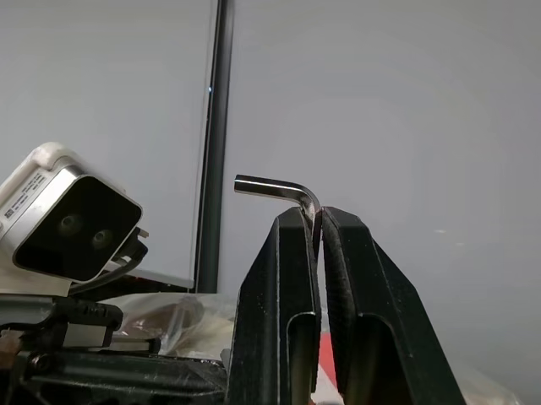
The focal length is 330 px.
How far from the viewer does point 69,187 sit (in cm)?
11.8

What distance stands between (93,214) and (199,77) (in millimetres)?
778

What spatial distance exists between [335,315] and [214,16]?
0.927 meters

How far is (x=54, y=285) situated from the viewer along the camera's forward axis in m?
0.125

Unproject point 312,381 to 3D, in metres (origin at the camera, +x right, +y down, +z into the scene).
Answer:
(0.009, 0.035, 0.064)

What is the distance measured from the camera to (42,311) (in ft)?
0.373

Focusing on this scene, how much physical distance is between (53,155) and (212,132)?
2.355ft

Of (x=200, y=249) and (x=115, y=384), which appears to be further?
(x=200, y=249)

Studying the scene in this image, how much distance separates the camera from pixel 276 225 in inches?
3.20

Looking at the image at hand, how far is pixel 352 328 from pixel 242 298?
0.072ft

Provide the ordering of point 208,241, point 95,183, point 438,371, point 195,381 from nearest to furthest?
point 438,371
point 195,381
point 95,183
point 208,241

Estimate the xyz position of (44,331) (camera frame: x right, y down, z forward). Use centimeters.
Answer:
(-7.5, 4.4, 11.1)

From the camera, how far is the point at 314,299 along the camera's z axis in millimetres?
64

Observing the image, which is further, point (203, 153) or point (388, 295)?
point (203, 153)

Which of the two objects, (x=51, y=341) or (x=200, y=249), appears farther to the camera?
(x=200, y=249)

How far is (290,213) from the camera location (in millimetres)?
92

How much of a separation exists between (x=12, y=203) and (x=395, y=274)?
0.143m

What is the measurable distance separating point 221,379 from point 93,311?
0.239ft

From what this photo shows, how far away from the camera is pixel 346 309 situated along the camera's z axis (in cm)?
6.6

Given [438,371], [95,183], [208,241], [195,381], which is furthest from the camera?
[208,241]

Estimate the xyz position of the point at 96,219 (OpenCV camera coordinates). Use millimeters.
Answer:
(-67, 7, 131)

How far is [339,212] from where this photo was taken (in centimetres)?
9.2

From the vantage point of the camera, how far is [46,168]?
5.01 inches
